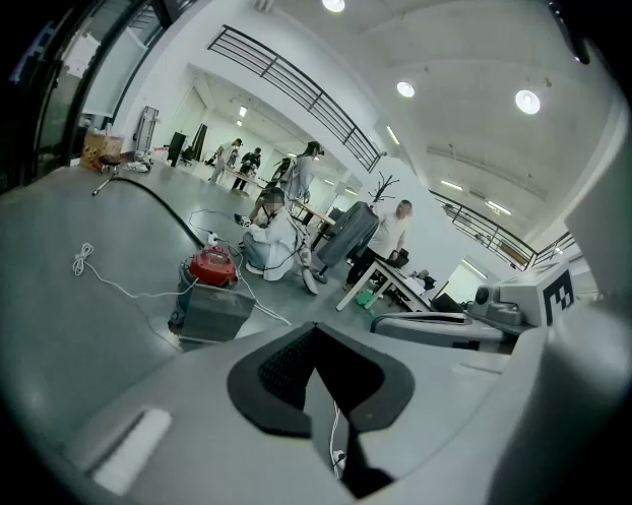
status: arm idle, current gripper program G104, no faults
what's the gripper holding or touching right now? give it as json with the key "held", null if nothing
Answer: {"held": null}
Hey, which is nearer the camera, the vacuum at [212, 265] or the spot at pixel [427, 259]?
Answer: The vacuum at [212, 265].
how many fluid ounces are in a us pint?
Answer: 16 fluid ounces
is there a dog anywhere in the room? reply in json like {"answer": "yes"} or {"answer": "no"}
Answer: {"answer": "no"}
What is the true 3D distance from the vacuum at [212, 265] to the spot at pixel [427, 259]? I need it in m. A rough figure will do.
Answer: 4.6 m.
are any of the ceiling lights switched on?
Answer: yes, several of the ceiling lights are on.
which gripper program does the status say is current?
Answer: G104
